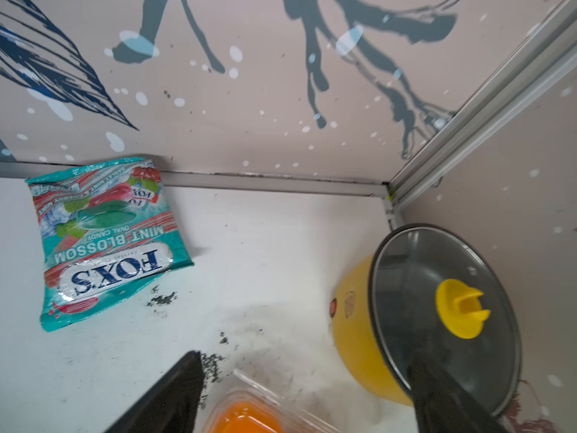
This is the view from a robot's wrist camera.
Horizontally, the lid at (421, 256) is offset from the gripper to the right.
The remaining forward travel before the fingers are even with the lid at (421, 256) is 15 centimetres.
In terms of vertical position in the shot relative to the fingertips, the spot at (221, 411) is further down.
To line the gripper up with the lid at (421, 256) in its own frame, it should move 12 centimetres to the right and 6 centimetres down.
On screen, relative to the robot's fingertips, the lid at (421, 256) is higher.
